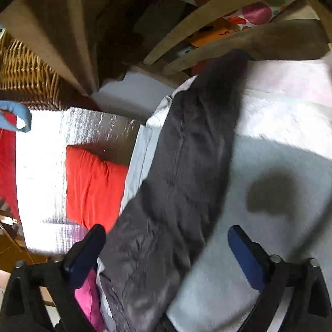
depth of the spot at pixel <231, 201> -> It's 0.129 m away.
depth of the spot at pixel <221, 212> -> It's 0.138 m away.
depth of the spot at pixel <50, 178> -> It's 0.654 m away.
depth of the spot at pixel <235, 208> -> It's 0.124 m away.
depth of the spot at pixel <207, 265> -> It's 0.133 m away.
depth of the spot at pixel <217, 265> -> It's 0.122 m away.
